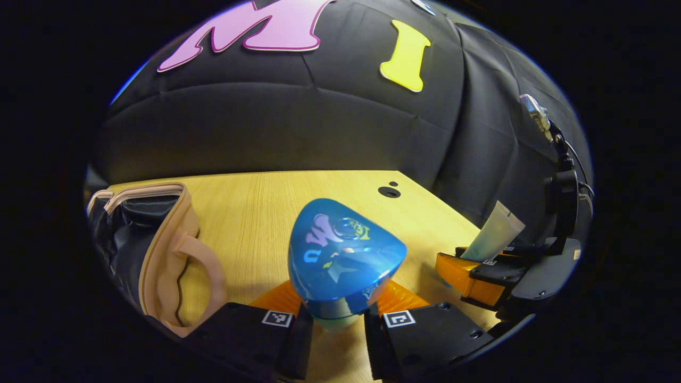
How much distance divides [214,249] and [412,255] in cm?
27.4

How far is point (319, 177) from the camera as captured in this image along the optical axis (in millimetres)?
388

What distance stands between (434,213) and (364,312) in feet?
1.063

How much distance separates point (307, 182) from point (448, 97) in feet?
1.833

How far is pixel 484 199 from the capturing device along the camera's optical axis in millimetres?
470

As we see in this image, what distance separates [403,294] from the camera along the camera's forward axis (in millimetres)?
90

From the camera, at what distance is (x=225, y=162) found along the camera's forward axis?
303 millimetres

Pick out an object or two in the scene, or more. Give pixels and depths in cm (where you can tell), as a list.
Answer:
- open suitcase (159, 250)
- blue-capped bottle (343, 255): 6.0 cm
- tabletop (266, 213): 25.4 cm

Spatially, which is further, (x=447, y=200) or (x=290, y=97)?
(x=447, y=200)

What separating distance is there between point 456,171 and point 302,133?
56.9 cm

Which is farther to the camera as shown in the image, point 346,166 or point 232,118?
point 346,166

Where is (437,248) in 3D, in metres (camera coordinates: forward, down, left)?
(0.234, 0.099, -0.159)

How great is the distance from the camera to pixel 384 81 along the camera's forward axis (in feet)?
0.995

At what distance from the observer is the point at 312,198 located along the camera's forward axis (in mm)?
313

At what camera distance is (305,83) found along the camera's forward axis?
0.255 m

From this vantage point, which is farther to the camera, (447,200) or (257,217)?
(447,200)

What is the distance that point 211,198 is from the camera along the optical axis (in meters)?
0.252

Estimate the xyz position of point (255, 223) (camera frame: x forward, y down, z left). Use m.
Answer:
(0.228, 0.048, 0.126)
